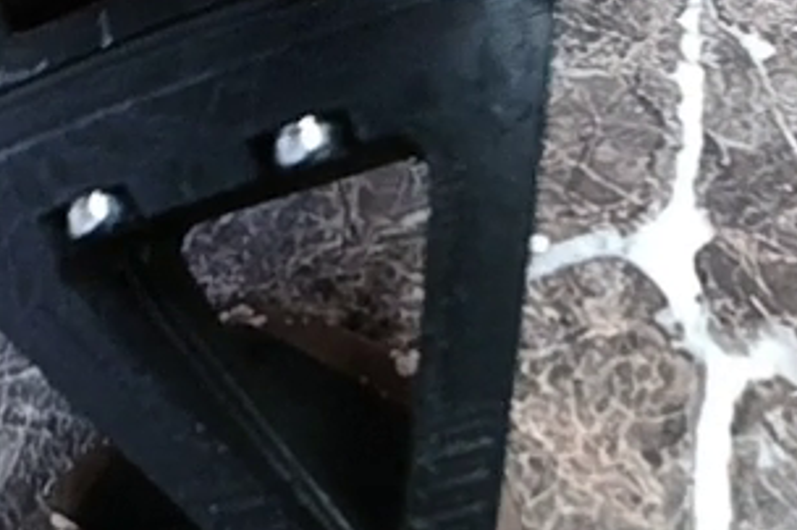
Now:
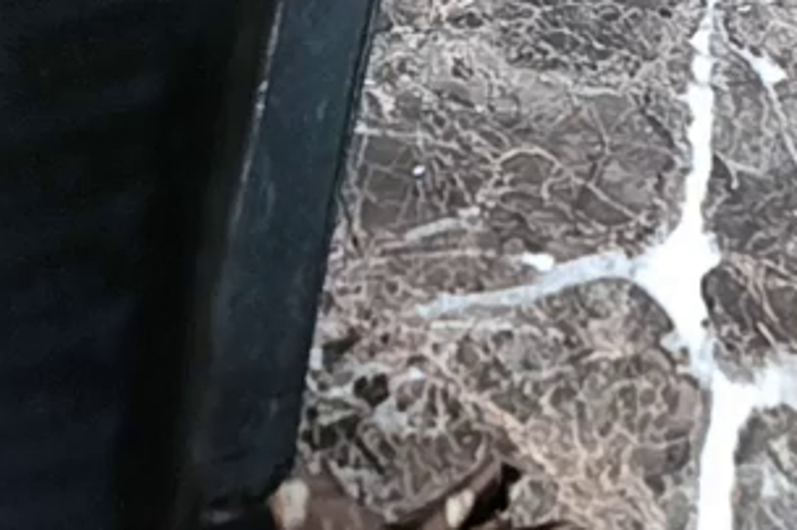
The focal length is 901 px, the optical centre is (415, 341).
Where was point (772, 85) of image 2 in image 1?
[761, 61]
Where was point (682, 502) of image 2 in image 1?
[680, 474]
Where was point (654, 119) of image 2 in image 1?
[644, 99]
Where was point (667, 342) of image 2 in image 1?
[661, 318]
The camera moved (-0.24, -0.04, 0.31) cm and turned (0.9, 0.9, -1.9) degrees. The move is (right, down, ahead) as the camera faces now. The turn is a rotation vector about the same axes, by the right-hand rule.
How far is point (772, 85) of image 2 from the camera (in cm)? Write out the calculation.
In image 1: (761, 61)
Lens distortion: too large to triangulate
Depth by eye ≈ 16.9 cm
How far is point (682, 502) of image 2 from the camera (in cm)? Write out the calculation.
In image 1: (680, 474)
Lens distortion: too large to triangulate
Depth by eye ≈ 12.6 cm
